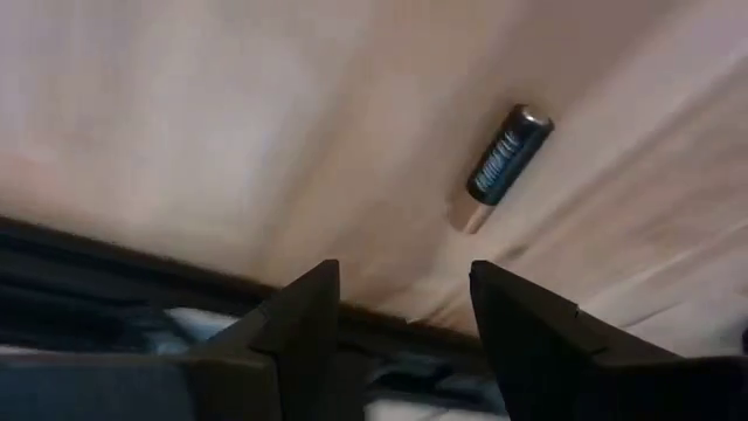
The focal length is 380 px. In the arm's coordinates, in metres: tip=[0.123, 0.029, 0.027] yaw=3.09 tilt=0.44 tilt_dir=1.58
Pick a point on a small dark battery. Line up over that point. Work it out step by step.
Small dark battery: pixel (526, 129)
Going straight down, the gripper lands at: (401, 182)
Error right in the picture ≈ 0.037 m
Error up in the picture ≈ 0.028 m
Picture right, in the arm's axes = (cos(yaw), sin(yaw)) = (cos(3.09), sin(3.09)) = (-0.999, 0.052)
Picture up, in the arm's axes = (-sin(yaw), cos(yaw)) = (-0.052, -0.999)
Move = error right × picture right + error up × picture up = 0.037 × (-0.999, 0.052) + 0.028 × (-0.052, -0.999) = (-0.038, -0.026) m
New position = tip + move = (0.123, 0.029) + (-0.038, -0.026) = (0.085, 0.003) m
Distance to move = √((-0.038)² + (-0.026)²) = 0.046 m
Lined up already (within 0.02 m)? 0.046 ≥ 0.02, so no
